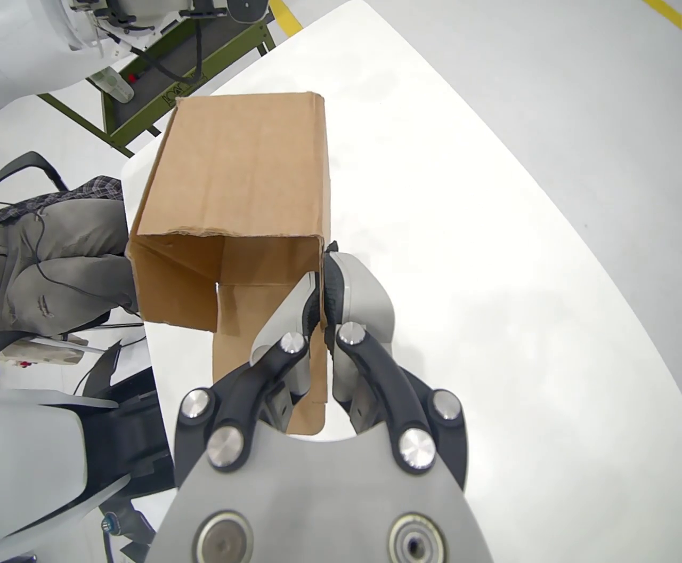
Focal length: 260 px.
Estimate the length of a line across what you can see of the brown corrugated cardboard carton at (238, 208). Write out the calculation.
Real size ~ 13.9 cm
Edge pixels: (198, 328), (278, 94)
Size in pixels = sqrt((278 - 198)**2 + (328 - 94)**2) = 247 px
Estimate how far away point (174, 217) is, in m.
0.109
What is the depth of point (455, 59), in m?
1.078
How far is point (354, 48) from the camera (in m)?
0.415
